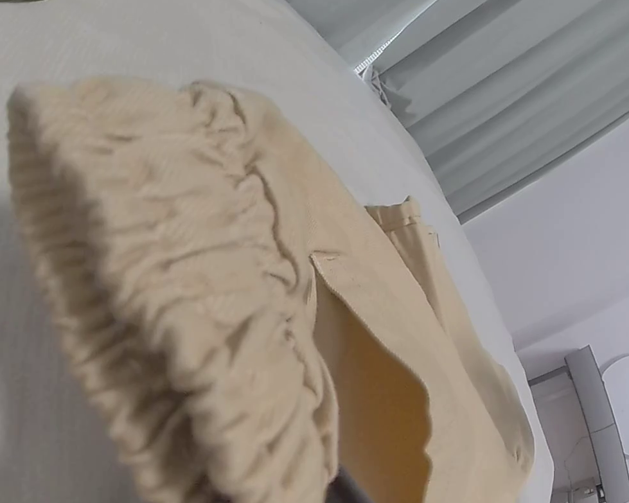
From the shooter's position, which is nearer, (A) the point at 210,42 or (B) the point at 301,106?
(A) the point at 210,42

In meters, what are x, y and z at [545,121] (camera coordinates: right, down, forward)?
(1.254, -0.677, 1.561)

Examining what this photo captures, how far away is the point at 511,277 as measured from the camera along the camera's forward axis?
1895 mm

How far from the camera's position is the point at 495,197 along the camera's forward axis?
2017 mm

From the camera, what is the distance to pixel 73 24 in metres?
0.113

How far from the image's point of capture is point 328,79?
1.717ft

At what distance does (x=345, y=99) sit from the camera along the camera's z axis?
21.64 inches

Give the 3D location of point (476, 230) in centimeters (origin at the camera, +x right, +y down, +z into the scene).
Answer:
(103.9, -12.9, 207.1)

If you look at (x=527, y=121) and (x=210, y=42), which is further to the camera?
(x=527, y=121)

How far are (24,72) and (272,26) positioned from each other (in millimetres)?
435

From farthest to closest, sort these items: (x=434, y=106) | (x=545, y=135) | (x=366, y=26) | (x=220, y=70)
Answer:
(x=545, y=135), (x=434, y=106), (x=366, y=26), (x=220, y=70)

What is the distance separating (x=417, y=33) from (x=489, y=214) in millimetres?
1290

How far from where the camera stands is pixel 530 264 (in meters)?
1.846

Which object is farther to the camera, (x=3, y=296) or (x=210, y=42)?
(x=210, y=42)

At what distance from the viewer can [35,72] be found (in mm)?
87

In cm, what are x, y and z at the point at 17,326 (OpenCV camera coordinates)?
(-6.9, 1.8, 5.8)

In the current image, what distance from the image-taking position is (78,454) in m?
0.057

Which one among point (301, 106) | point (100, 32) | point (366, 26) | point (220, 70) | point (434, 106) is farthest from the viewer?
point (434, 106)

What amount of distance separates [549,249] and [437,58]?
129.0cm

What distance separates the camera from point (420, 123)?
1.546 metres

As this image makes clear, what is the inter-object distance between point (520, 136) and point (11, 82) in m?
2.059

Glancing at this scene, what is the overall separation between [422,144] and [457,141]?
0.629ft

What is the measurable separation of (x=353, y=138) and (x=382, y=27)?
979 mm
